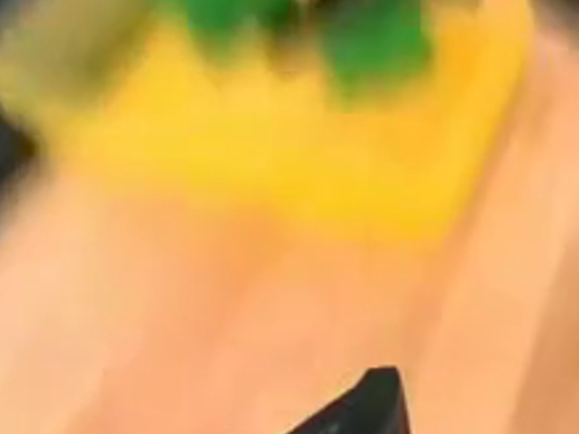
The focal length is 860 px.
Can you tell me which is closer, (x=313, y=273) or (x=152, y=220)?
(x=313, y=273)

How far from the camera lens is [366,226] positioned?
1.431 feet

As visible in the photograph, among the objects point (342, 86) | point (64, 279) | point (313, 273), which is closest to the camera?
point (313, 273)

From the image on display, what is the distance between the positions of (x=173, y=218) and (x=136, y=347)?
0.256 ft

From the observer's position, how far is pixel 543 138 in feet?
1.49

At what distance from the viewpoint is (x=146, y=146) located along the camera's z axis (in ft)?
1.53

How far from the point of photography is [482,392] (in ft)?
1.22

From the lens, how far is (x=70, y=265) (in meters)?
0.47

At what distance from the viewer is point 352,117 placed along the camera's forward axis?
19.39 inches

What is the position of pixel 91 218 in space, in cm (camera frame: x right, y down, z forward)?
(-10.1, 0.1, 49.2)

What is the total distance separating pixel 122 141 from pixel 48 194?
0.07 metres

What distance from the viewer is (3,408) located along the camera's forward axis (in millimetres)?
429

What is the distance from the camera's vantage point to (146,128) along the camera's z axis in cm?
45.5

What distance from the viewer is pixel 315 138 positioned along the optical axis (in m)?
0.49

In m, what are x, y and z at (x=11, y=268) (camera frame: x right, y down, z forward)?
(-0.138, 0.027, 0.482)

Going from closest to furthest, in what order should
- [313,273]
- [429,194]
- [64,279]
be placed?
1. [429,194]
2. [313,273]
3. [64,279]

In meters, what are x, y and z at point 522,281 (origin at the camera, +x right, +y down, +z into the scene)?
(0.112, 0.031, 0.401)

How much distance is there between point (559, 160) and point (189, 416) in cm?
22.6

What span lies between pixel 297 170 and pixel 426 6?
15.6cm

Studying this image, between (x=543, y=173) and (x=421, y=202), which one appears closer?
(x=421, y=202)

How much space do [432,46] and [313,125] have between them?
0.281ft

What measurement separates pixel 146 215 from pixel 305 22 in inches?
7.43
